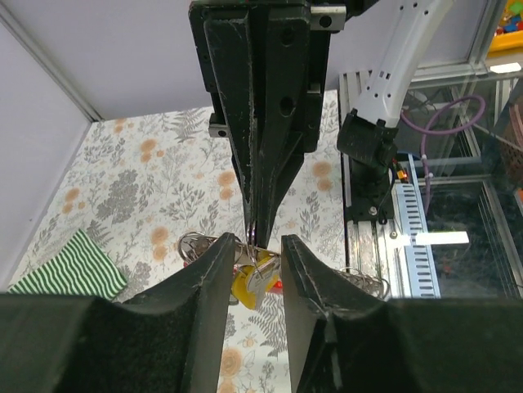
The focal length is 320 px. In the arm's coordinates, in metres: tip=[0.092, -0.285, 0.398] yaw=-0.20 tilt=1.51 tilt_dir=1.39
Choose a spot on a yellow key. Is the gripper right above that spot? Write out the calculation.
Yellow key: pixel (246, 282)
Going straight down, the gripper lands at: (276, 283)
Gap right in the image ≈ -0.016 m
Gap up in the image ≈ -0.001 m
Image right, in the arm's axes = (cos(yaw), sin(yaw)) = (cos(-0.20), sin(-0.20)) = (0.980, -0.199)
Image up, in the arm's axes = (-sin(yaw), cos(yaw)) = (0.199, 0.980)
Move = gap right * image right + gap up * image up = -0.016 * (0.980, -0.199) + (-0.001) * (0.199, 0.980) = (-0.016, 0.002) m
Goal = tip + move = (0.092, -0.285) + (-0.016, 0.002) = (0.076, -0.283) m
Distance to move = sqrt((-0.016)^2 + 0.002^2) = 0.016 m
Lined up (within 0.02 m)? 0.016 < 0.02, so yes
